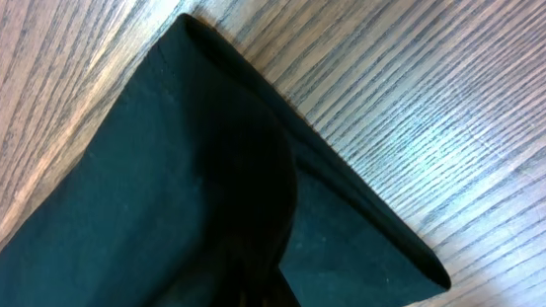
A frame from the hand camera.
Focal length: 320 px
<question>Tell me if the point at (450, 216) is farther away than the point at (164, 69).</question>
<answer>Yes.</answer>
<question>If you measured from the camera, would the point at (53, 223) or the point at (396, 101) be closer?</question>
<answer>The point at (396, 101).</answer>
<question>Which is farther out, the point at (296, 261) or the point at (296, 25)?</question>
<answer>The point at (296, 261).</answer>
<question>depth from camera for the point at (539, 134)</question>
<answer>143 millimetres.</answer>
